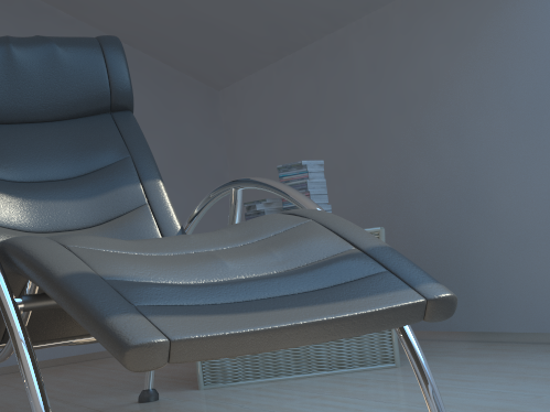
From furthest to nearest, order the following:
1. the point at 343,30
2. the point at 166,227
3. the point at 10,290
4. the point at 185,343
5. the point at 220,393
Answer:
the point at 343,30, the point at 220,393, the point at 166,227, the point at 10,290, the point at 185,343

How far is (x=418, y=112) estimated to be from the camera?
14.1ft

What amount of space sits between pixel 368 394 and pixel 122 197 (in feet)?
3.10

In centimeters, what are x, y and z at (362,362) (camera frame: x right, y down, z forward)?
(32, 57, 353)

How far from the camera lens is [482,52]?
390 cm

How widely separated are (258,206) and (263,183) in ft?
4.63

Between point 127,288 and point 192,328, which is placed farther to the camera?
point 127,288

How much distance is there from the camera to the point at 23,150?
2.94 m

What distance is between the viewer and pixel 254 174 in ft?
18.8

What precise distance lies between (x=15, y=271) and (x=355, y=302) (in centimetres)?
65

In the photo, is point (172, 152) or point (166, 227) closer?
point (166, 227)

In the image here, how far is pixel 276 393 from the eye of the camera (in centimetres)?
320

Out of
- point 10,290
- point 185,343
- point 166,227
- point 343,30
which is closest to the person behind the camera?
point 185,343

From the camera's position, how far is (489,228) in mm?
3929

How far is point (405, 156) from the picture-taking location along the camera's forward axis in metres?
4.40

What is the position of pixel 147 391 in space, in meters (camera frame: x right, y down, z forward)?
(-0.45, 0.65, 3.37)

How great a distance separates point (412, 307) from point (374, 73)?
300 cm

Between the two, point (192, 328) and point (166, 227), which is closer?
point (192, 328)

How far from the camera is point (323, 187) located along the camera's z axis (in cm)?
379

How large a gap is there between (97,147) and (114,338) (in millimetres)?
1629

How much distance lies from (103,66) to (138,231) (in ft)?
2.15

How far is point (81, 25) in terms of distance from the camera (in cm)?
568

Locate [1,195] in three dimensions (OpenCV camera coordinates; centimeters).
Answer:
(-77, -3, 276)
